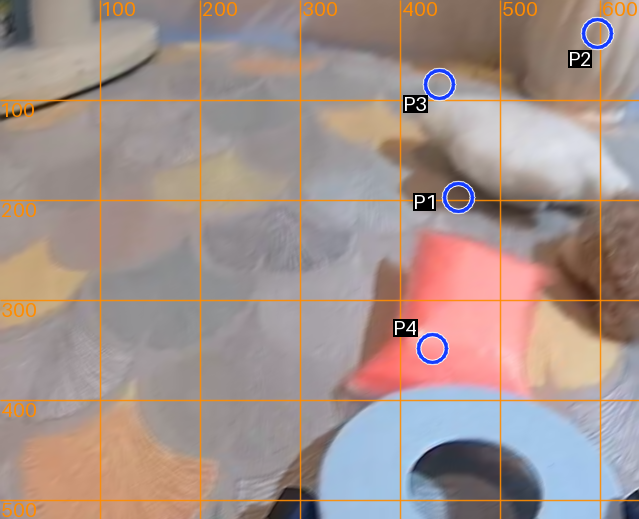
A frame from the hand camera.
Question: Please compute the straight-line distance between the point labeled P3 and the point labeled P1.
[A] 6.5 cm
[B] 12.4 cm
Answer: [B] 12.4 cm

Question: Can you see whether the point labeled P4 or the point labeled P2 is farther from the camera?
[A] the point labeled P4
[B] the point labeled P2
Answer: [B] the point labeled P2

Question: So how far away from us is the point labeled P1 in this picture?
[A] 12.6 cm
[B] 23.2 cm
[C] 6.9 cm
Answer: [B] 23.2 cm

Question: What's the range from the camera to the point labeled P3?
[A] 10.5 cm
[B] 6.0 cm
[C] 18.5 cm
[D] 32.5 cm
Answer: [D] 32.5 cm

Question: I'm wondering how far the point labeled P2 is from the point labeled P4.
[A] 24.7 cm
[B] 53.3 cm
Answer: [A] 24.7 cm

